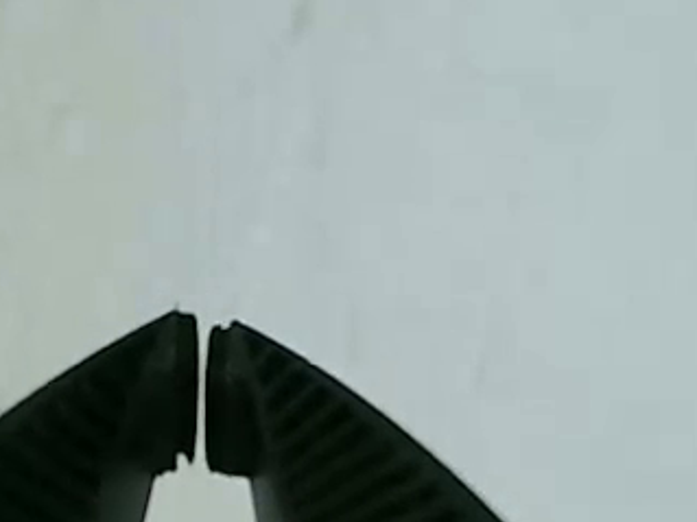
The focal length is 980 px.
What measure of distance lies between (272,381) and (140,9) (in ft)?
0.591

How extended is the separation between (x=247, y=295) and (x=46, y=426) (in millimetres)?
176

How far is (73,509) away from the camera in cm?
9.6

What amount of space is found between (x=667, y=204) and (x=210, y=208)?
154 mm

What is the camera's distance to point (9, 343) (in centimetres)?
26.0

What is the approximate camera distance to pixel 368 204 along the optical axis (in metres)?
0.296

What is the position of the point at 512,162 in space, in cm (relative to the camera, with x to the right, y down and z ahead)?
(5.1, -3.1, 31.3)

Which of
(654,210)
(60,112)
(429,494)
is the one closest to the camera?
(429,494)

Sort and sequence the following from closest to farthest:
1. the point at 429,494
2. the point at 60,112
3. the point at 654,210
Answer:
the point at 429,494 → the point at 60,112 → the point at 654,210

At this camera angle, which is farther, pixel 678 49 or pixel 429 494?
pixel 678 49

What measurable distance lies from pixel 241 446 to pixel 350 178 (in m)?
0.181

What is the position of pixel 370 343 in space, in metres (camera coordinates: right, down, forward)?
(0.006, 0.025, 0.298)

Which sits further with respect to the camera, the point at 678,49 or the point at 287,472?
the point at 678,49

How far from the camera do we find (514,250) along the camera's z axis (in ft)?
1.032

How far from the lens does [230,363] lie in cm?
12.3

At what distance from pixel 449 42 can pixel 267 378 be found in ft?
0.677

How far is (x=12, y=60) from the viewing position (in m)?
0.257

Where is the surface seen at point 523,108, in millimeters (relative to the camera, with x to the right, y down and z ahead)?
(55, -48, 314)

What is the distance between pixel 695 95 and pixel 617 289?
0.070m

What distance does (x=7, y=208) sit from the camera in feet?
0.846

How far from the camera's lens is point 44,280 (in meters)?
0.262

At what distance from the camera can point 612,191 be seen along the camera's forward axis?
0.327m
